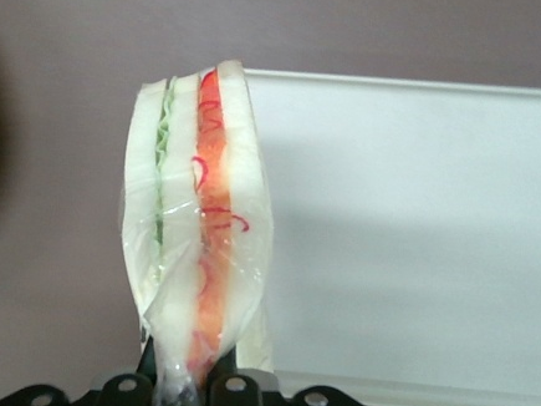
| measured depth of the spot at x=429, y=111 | 0.38 m |
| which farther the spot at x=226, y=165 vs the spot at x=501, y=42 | the spot at x=501, y=42 |
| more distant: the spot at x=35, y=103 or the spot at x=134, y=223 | the spot at x=35, y=103 |
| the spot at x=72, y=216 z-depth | 0.39 m |
